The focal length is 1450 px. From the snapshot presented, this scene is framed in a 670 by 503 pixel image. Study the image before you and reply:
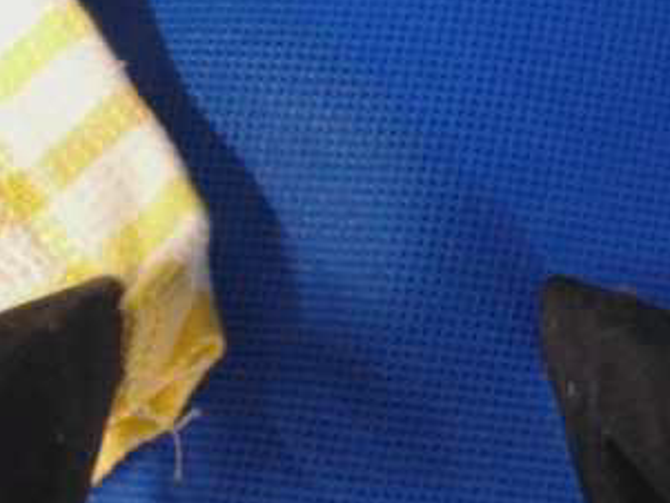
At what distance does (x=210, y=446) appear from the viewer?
16.9cm

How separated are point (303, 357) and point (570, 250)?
0.03 metres

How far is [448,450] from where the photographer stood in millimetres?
163

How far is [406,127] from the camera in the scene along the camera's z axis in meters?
0.17

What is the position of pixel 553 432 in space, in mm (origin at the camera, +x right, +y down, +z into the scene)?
(24, 20, 162)

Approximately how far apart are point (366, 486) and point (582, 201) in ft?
0.13

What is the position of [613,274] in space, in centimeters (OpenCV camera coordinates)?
(3.2, 0.3, 16.4)

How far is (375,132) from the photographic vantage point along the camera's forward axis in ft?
0.56

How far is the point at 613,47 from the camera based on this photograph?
0.17m

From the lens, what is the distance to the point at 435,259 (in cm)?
16.7

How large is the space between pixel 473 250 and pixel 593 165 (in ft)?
0.06

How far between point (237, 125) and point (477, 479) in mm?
51

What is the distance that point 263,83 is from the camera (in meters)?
0.17

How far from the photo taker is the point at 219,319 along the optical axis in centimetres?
17.3

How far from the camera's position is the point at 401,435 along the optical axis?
6.47 inches

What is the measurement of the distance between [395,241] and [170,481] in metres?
0.04

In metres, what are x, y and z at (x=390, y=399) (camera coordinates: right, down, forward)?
(0.006, 0.017, 0.165)

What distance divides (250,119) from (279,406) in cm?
3.5
